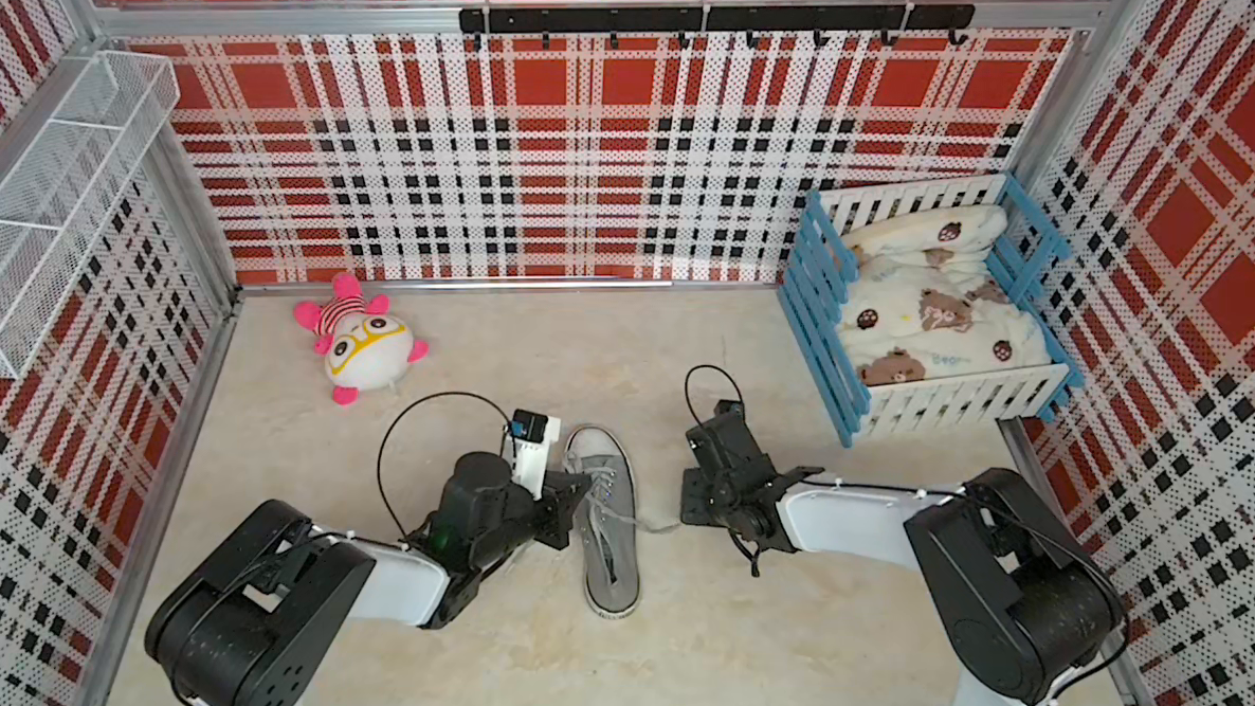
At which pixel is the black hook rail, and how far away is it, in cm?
(889, 20), 90.2 cm
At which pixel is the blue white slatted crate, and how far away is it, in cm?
(914, 306), 105.8 cm
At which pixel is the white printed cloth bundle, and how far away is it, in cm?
(917, 301), 106.4 cm
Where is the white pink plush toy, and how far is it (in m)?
(365, 344), 1.065 m
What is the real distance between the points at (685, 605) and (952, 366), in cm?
47.8
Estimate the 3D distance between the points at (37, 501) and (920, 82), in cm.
116.9
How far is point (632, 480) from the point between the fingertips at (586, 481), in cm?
9.0
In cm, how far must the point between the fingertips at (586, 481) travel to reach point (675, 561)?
15.3
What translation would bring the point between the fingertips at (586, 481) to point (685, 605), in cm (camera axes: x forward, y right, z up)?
-1.2, 11.5, -14.4
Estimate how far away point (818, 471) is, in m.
0.724
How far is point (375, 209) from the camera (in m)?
1.194
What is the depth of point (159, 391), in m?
1.099
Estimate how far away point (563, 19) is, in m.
0.904
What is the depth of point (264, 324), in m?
1.202
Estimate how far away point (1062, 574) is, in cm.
51.1
